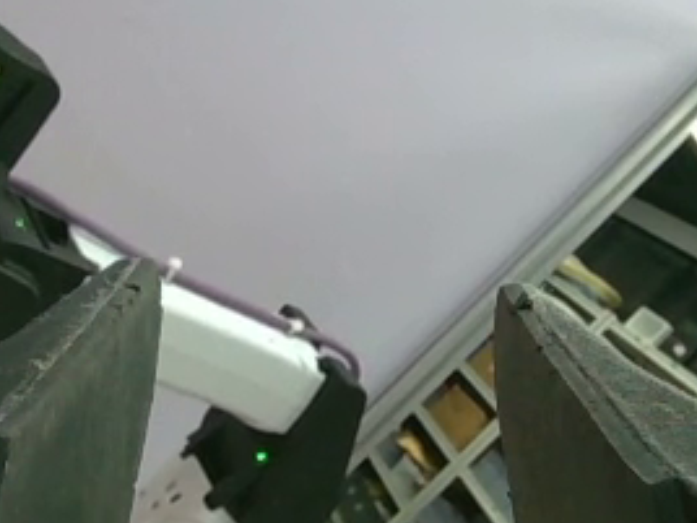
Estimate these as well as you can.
Please tell me the depth of pixel (407, 498) as seen from the camera. Answer in centimeters. Roughly is fine. -> Approximately 561 cm.
Which is nearer in depth, pixel (503, 123) or pixel (53, 409)? -> That's pixel (53, 409).
Range to pixel (362, 321)? Answer in centimeters. Roughly is fine. -> I'd estimate 101 cm.
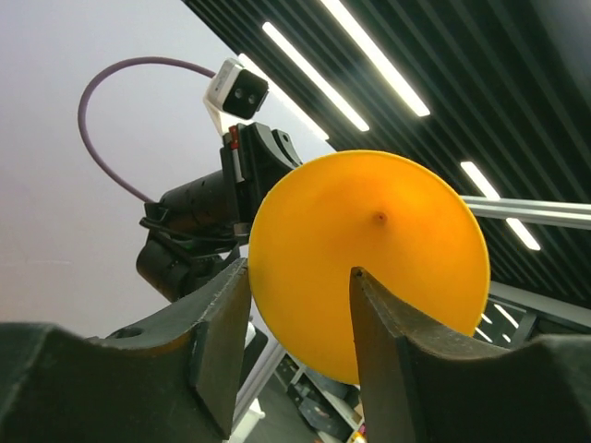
Please tell me the depth of pixel (403, 55) as seen from the camera. Answer in centimeters. Roughly is fine. -> Approximately 217 cm.
Which is nearer in depth, pixel (476, 317) or pixel (371, 38)? -> That's pixel (476, 317).
Range to pixel (476, 50)? Answer in centimeters. Roughly is fine. -> I'd estimate 183 cm.
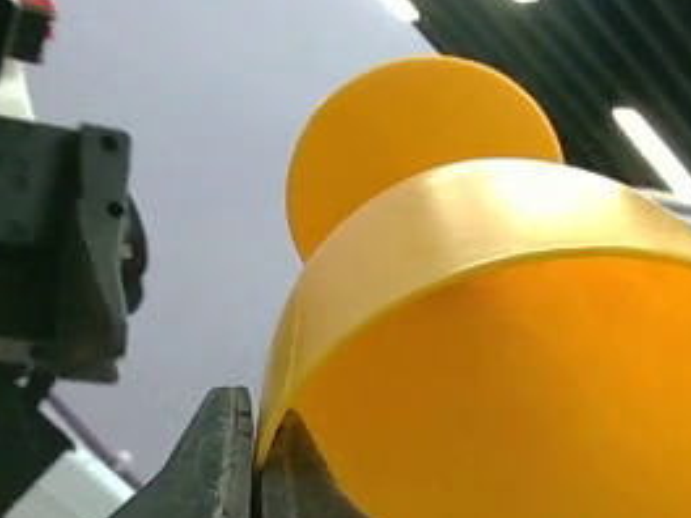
Please tell me the depth of pixel (535, 40) as seen from the camera. Answer in centimeters. Roughly is fine. -> Approximately 330 cm.
Which is nearer in depth, pixel (438, 362) or pixel (145, 147)? -> That's pixel (438, 362).
Range to pixel (621, 27)? Answer in centimeters. Roughly is fine. -> I'd estimate 295 cm.
